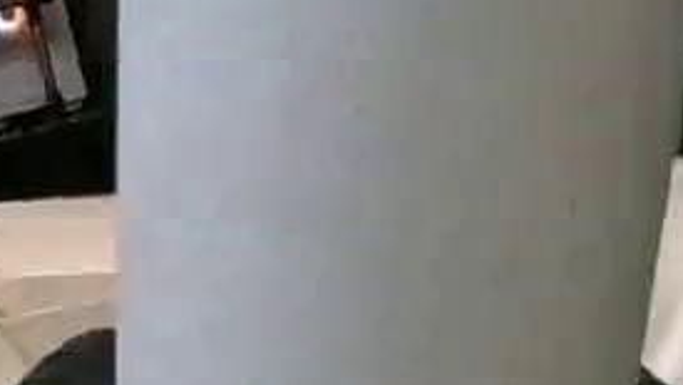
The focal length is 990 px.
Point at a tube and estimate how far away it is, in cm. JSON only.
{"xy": [411, 199], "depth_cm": 5.9}
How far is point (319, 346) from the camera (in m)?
0.062
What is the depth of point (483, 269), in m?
0.060
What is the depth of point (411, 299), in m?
0.061
